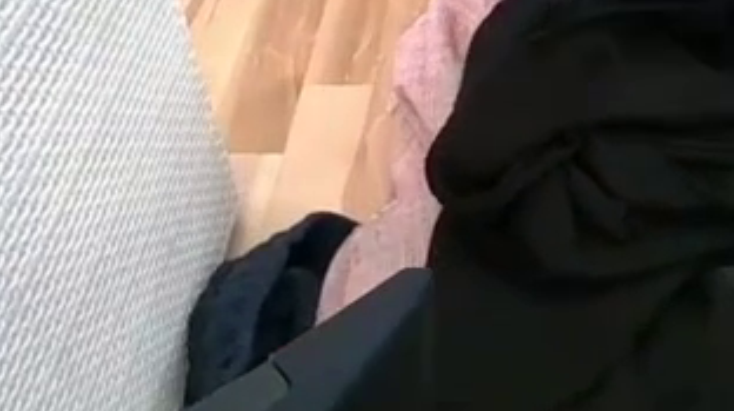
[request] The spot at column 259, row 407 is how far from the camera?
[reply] 6.8 cm.
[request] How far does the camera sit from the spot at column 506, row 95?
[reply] 21.8 cm.
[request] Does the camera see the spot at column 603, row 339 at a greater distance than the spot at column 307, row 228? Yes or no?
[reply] No.
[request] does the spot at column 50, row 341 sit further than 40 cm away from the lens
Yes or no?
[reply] No.
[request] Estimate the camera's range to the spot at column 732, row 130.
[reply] 20.0 cm.
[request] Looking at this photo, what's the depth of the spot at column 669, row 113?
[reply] 19.9 cm.
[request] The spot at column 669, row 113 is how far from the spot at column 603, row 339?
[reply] 6.4 cm.
